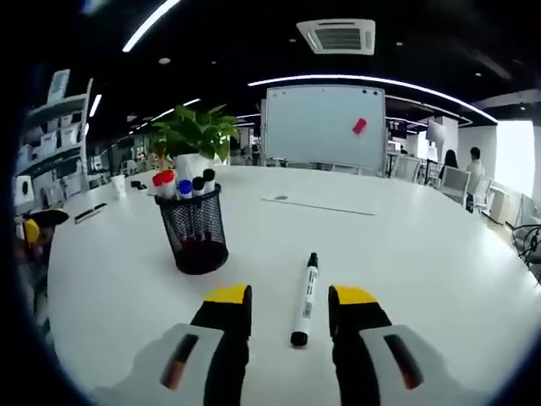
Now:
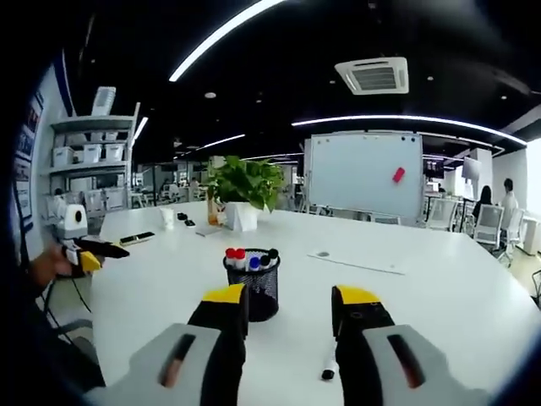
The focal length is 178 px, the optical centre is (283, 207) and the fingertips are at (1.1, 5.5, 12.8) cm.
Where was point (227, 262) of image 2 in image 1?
[158, 195]
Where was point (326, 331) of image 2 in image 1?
[289, 277]
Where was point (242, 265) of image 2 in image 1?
[171, 191]
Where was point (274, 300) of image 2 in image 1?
[222, 246]
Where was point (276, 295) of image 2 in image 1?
[223, 237]
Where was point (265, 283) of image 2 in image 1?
[208, 222]
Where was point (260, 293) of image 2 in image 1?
[206, 240]
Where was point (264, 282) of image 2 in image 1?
[204, 219]
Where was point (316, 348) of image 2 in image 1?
[278, 298]
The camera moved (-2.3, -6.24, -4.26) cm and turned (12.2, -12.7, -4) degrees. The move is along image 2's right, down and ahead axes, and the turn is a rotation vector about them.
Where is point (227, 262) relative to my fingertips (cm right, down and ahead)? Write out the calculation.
Same point in image 1: (158, 195)
Lens distortion: too large to triangulate
Estimated depth ≈ 22.9 cm
Right of the camera ≈ -7.6 cm
Down from the camera ≈ 7.7 cm
From the fingertips = (right, down, depth) − fingertips = (-7.6, 7.7, 22.9) − (1.1, 5.5, 12.8) = (-8.7, 2.2, 10.1) cm
Would closing now pinch that exact spot? no
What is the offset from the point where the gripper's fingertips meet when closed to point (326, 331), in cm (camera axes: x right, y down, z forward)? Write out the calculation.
Same point in image 1: (289, 277)
Lens distortion: too large to triangulate
Estimated depth ≈ 21.6 cm
Right of the camera ≈ 6.6 cm
Down from the camera ≈ 19.0 cm
From the fingertips = (right, down, depth) − fingertips = (6.6, 19.0, 21.6) − (1.1, 5.5, 12.8) = (5.5, 13.5, 8.8) cm
Would closing now pinch that exact spot? no
